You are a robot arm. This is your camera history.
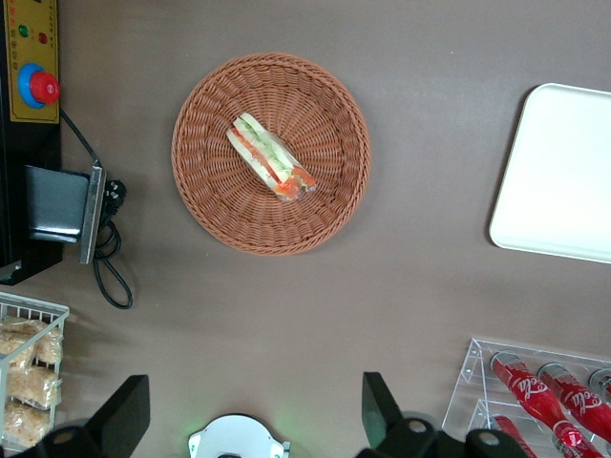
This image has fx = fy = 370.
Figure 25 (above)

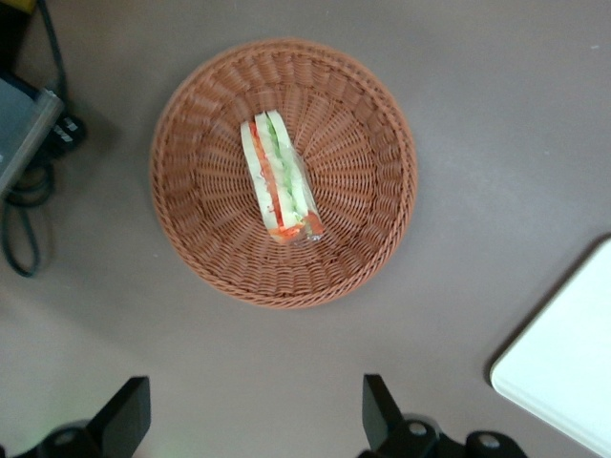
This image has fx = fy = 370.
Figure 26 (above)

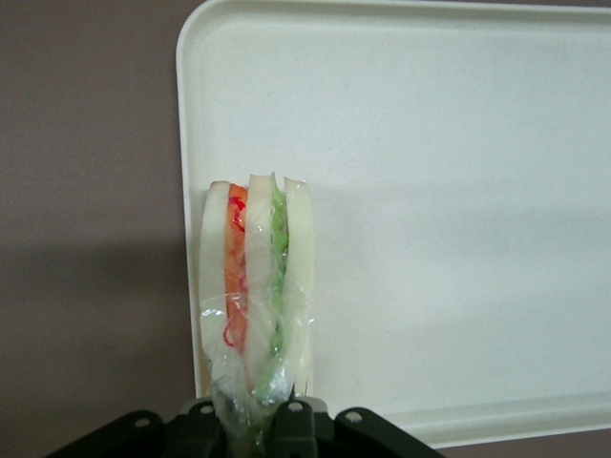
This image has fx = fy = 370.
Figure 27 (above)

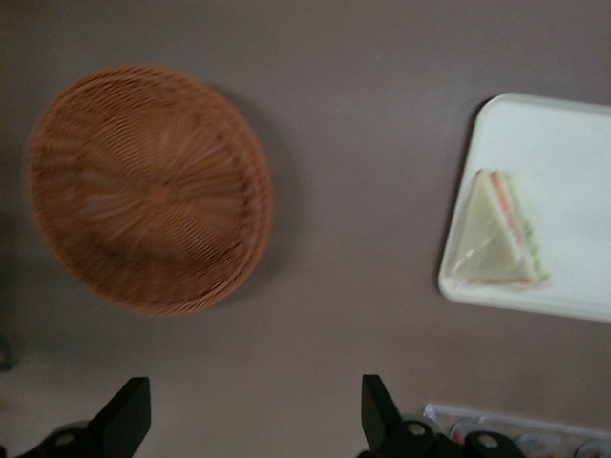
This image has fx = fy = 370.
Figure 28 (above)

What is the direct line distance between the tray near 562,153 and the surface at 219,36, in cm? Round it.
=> approximately 45 cm
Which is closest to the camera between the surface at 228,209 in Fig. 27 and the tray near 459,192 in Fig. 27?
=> the surface at 228,209 in Fig. 27
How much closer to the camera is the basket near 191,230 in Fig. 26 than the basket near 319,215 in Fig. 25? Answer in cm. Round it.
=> 16 cm
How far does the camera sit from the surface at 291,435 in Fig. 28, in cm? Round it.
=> approximately 56 cm
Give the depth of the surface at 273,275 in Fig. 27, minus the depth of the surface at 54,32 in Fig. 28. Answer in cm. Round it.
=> -30 cm
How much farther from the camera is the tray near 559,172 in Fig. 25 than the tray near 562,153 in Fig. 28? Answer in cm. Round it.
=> 14 cm
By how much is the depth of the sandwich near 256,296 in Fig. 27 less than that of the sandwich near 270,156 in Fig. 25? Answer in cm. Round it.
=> 40 cm
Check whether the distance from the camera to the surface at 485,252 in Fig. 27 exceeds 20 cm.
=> yes
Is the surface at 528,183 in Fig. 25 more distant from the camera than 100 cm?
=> no
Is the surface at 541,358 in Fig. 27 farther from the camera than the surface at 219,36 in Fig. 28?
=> no
